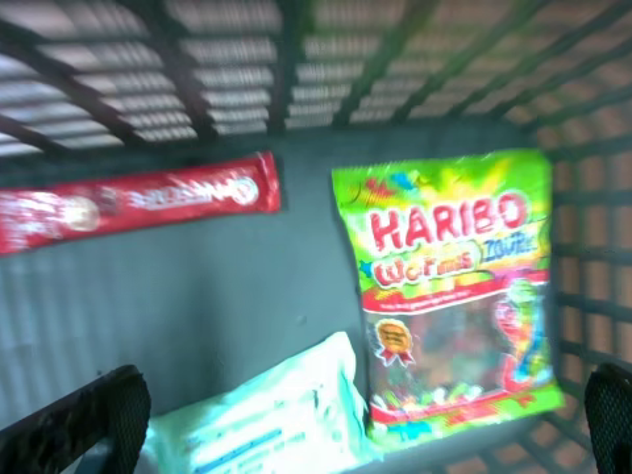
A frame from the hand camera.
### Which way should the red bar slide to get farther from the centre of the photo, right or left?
Left.

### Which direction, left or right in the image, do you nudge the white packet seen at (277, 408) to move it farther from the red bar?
Right.

